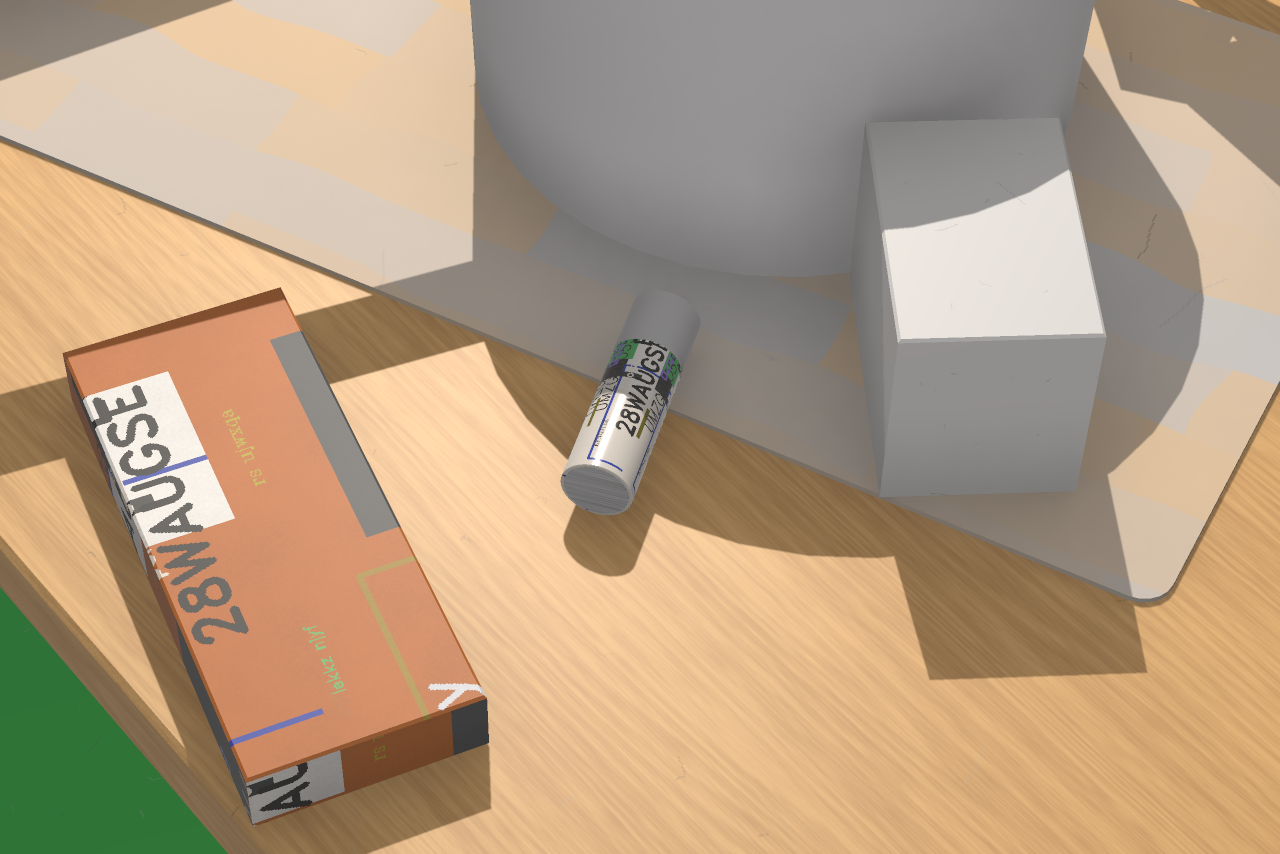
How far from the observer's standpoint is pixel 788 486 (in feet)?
2.708

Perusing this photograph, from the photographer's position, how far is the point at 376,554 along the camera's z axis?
2.558 feet

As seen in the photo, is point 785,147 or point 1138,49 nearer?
point 785,147

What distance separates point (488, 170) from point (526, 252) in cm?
3.8

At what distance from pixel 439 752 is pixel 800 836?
0.097 meters

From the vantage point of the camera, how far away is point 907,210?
2.635 ft

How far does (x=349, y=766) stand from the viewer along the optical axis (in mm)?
746

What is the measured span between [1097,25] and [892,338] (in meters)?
0.219

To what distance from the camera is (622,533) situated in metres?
0.813

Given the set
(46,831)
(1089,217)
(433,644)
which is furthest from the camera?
(46,831)

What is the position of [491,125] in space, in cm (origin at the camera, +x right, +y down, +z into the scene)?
(-4.7, -9.5, 91.5)

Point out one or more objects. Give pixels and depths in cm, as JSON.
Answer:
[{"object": "box", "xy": [974, 307], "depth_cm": 77.9}]

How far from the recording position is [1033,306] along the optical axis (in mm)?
780

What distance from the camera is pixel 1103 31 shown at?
952 millimetres

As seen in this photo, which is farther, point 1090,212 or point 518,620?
point 1090,212

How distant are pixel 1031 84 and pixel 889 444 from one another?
5.04 inches

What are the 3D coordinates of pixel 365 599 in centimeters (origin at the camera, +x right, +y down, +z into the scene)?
(-7.3, 4.6, 77.0)

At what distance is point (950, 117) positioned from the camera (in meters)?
0.841
